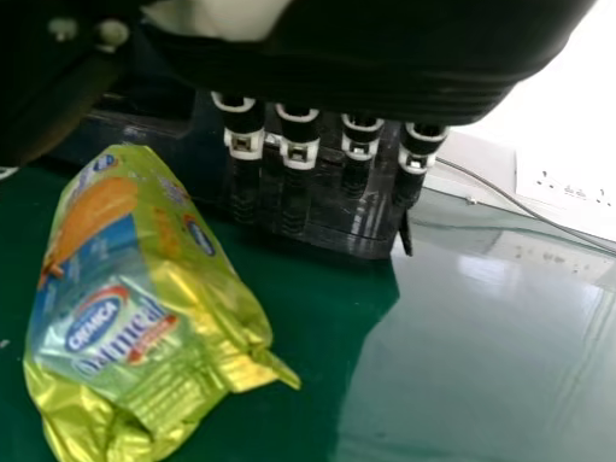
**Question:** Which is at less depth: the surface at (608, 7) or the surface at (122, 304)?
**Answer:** the surface at (122, 304)

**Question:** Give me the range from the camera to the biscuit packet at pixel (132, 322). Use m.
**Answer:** 0.088 metres

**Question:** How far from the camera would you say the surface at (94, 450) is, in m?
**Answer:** 0.083 metres

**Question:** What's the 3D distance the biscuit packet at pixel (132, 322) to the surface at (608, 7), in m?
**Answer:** 0.878 metres

